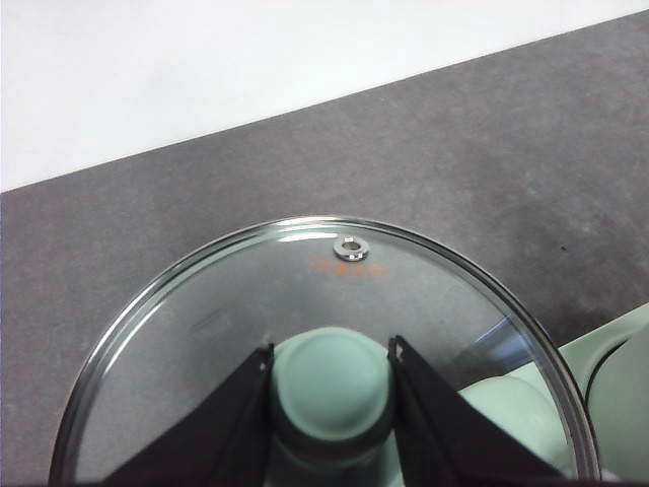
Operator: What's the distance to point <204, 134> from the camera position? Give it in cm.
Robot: roughly 51.9 centimetres
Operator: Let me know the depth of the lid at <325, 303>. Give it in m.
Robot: roughly 0.167 metres
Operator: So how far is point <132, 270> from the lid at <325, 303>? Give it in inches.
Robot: roughly 12.1 inches
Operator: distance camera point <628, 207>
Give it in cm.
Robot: roughly 47.7 centimetres
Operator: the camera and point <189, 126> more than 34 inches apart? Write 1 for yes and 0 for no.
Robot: 0
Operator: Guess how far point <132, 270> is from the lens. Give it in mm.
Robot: roughly 418 millimetres
